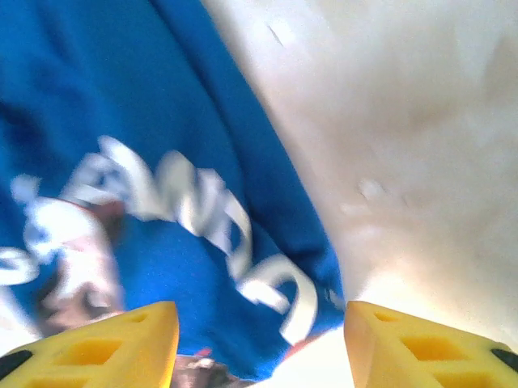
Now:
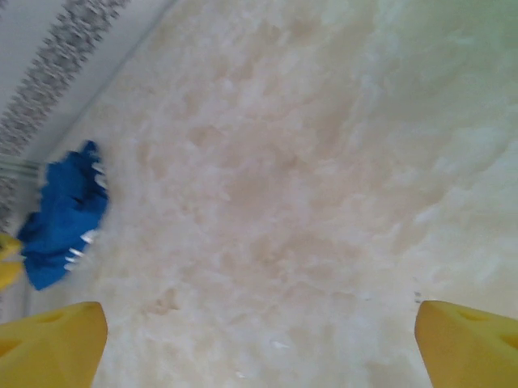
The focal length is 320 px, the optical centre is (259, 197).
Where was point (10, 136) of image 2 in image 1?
out of view
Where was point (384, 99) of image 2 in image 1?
out of view
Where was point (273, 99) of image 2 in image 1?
out of view
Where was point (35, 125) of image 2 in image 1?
out of view
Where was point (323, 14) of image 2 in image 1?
out of view
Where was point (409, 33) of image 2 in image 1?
out of view
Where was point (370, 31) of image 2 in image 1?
out of view
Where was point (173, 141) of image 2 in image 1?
out of view
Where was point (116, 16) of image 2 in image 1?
out of view
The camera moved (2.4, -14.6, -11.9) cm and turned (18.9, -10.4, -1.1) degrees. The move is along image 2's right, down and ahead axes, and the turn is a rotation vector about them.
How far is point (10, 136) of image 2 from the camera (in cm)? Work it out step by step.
Match in image 1: out of view, so can't triangulate
Depth by eye ≈ 74.0 cm
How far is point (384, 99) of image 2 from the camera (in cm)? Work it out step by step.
Match in image 1: out of view, so can't triangulate
Depth by eye ≈ 23.4 cm
